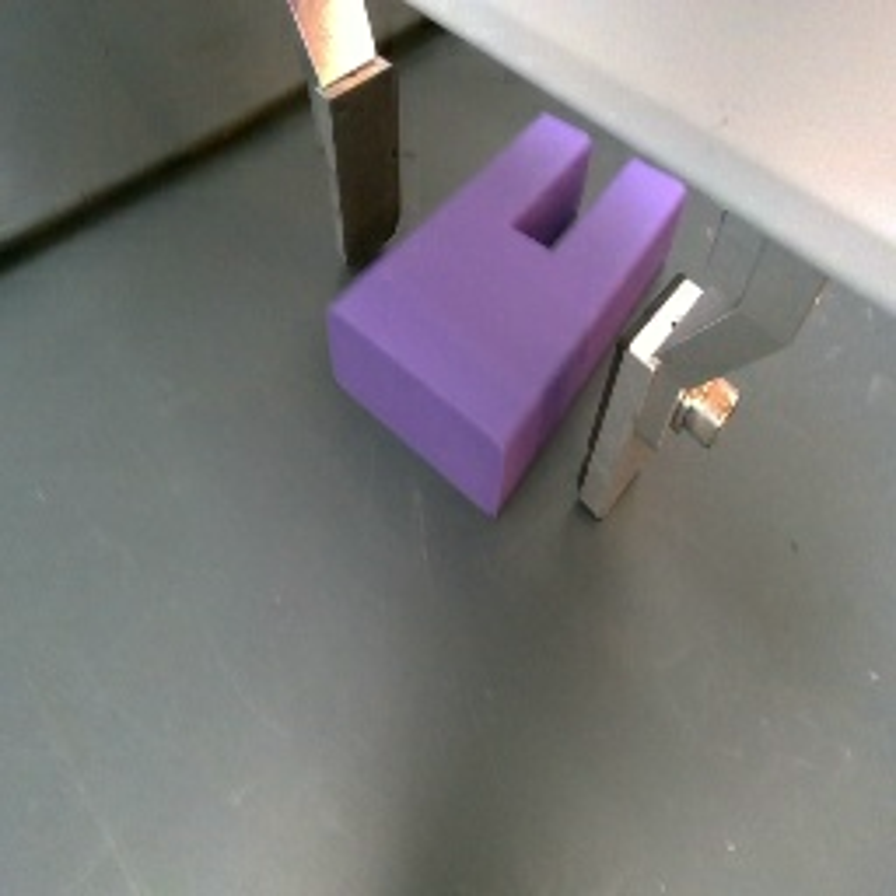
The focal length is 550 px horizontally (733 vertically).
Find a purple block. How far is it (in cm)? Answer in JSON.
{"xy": [470, 341], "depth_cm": 12.8}
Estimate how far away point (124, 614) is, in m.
0.113
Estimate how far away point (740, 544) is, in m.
0.127
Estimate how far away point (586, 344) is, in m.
0.135
